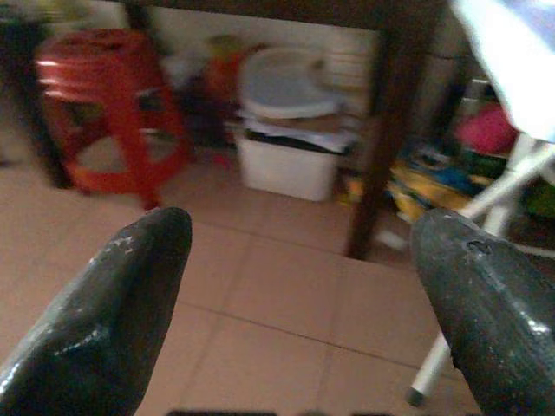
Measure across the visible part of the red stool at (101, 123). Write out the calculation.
Real size ≈ 35.0 cm
Edges: (58, 140), (172, 96)
Apparent size = √((172 − 58)² + (140 − 96)²) = 122 px
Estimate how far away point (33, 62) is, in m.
1.01
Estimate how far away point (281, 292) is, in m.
0.92
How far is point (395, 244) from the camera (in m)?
1.03
